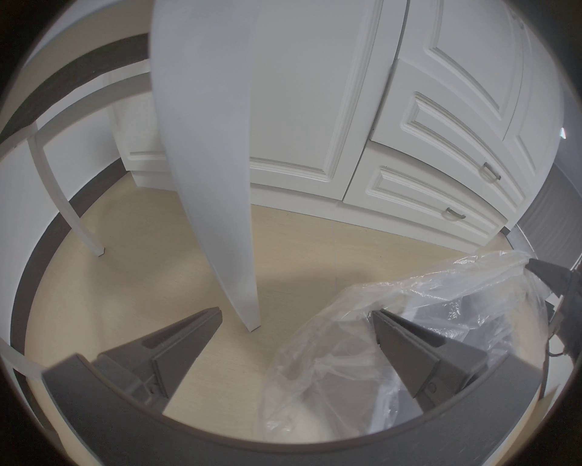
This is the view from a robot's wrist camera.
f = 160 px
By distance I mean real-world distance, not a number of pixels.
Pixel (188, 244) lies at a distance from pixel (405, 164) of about 57.3 cm.
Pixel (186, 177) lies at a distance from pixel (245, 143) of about 2.1 cm.
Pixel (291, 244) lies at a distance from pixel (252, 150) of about 25.5 cm.
